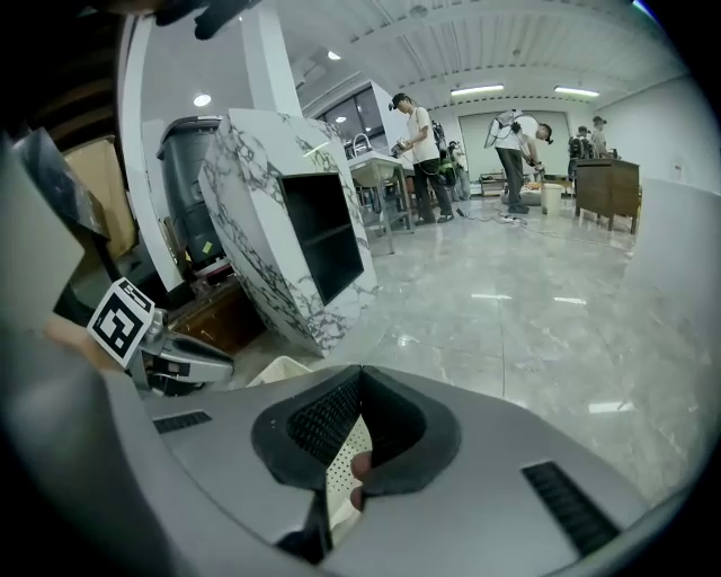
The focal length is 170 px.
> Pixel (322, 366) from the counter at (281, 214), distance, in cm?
50.2 cm
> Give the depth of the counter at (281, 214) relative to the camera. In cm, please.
Roughly 42.3 cm from the viewpoint.
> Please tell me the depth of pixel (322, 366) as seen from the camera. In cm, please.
Somewhere near 55.1 cm.
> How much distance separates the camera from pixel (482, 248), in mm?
1093 mm.
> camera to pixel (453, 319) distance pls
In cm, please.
Its depth is about 59.9 cm.
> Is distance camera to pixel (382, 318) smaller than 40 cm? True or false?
False
